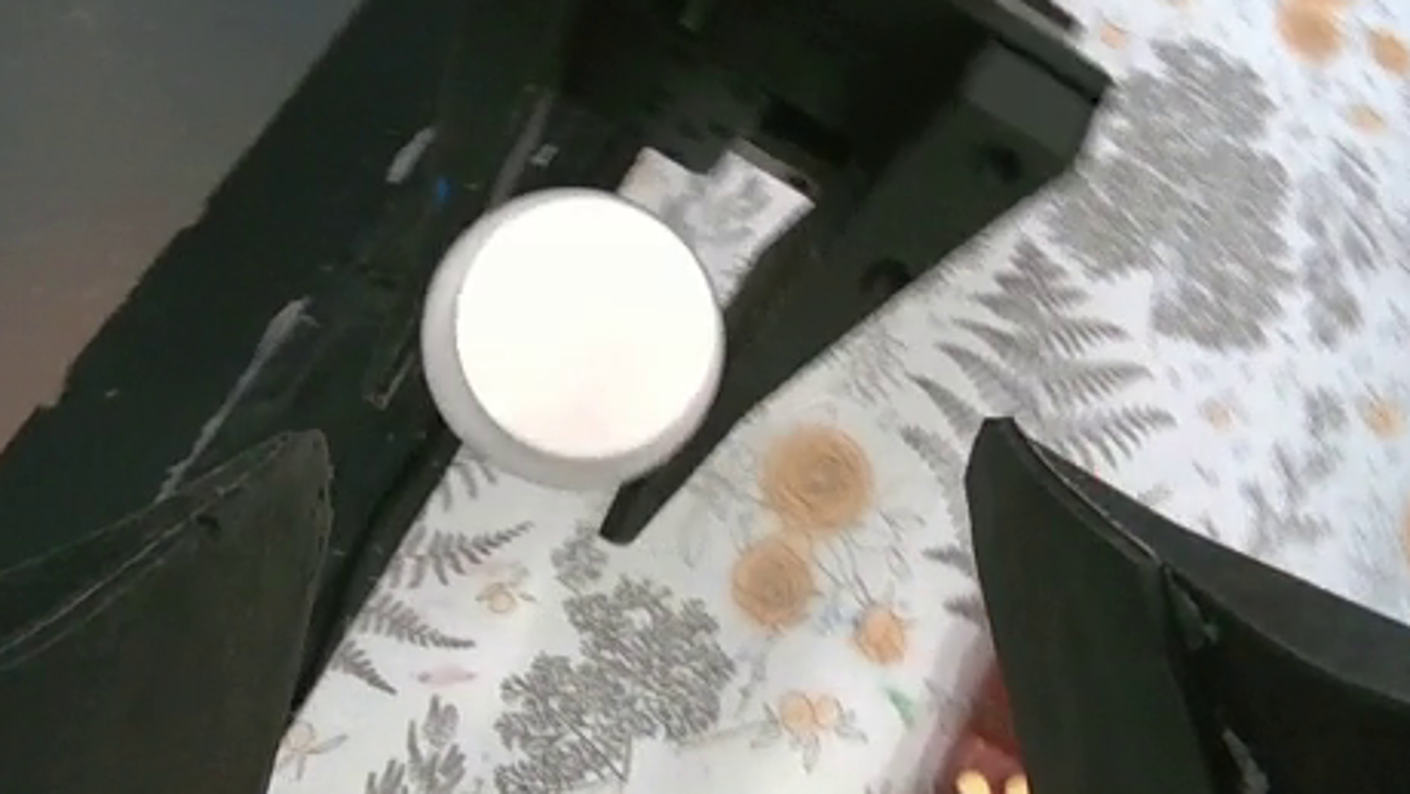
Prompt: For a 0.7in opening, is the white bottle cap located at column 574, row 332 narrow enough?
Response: No

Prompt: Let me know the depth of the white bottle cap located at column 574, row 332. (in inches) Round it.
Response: 7

